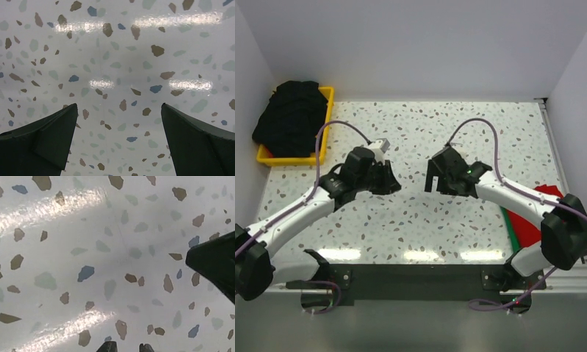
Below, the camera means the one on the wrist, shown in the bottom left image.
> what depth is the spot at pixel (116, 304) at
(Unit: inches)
11.7 inches
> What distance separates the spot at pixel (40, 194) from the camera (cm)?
27.3 centimetres
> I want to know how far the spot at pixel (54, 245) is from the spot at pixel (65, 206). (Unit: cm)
3.6 centimetres
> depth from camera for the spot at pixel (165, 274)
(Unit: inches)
12.8 inches
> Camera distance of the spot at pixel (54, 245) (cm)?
27.5 centimetres
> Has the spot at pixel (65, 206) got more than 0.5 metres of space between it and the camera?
no
